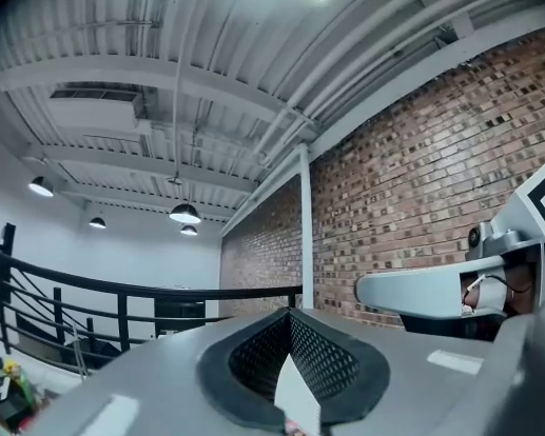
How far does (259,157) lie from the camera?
246.7cm

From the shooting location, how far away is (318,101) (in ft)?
4.226

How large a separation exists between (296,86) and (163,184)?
12.205 ft

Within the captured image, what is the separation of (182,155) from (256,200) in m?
1.638

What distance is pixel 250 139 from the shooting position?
2.312 m

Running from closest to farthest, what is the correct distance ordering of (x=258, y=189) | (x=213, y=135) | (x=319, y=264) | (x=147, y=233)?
1. (x=319, y=264)
2. (x=213, y=135)
3. (x=258, y=189)
4. (x=147, y=233)

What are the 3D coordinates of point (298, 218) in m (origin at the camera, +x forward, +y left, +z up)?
(1.855, -0.309, -0.004)

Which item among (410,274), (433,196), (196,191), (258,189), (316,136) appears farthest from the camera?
(196,191)

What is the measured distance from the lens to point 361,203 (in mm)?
1129

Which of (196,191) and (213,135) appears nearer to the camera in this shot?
(213,135)

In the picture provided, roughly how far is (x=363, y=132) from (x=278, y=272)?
73.41 inches

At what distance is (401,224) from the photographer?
0.818m

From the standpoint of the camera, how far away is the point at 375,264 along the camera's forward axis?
922 mm

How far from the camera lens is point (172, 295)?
98.5cm

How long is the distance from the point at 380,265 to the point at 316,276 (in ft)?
2.112

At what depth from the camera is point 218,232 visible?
20.173 feet

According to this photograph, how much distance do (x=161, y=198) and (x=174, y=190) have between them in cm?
69.6

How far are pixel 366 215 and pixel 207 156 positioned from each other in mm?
2694

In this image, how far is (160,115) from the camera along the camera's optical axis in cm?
173.1

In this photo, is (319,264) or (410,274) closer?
(410,274)

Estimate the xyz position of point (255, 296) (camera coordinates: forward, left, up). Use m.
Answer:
(1.237, 0.150, -0.653)

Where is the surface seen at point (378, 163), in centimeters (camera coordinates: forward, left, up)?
(102.9, -79.0, 42.8)

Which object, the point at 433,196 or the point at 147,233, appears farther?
the point at 147,233
